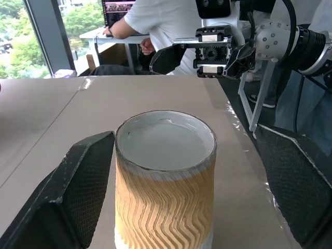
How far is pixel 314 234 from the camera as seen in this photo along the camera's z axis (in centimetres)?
6.2

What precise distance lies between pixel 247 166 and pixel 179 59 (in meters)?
0.183

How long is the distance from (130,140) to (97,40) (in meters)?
1.306

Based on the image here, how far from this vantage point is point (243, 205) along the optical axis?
250 mm

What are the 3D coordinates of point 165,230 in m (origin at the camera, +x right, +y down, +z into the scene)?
(0.000, 0.055, 0.106)

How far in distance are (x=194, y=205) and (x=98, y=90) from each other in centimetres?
48.1

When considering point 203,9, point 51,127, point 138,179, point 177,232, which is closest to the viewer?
point 138,179

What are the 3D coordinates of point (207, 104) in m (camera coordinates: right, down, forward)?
(0.090, -0.042, 0.452)

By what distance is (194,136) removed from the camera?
0.101 meters

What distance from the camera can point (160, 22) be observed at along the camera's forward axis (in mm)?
917

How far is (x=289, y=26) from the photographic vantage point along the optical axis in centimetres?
28.1

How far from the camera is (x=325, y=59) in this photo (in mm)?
281

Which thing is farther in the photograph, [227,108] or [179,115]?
[227,108]

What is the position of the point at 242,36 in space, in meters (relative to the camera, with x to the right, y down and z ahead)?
(0.100, -0.116, 0.266)

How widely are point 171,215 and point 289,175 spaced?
5.8cm

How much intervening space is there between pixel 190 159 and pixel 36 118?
0.439 meters

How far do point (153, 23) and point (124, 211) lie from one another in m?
0.961

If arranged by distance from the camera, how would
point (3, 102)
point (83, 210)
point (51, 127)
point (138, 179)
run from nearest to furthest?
point (83, 210) → point (138, 179) → point (51, 127) → point (3, 102)

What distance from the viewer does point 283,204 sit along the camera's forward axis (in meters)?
0.076

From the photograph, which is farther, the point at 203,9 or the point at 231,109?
the point at 231,109

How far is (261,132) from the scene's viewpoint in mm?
97

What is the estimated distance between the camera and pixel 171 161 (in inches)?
3.50

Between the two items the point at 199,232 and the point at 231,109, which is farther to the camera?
the point at 231,109
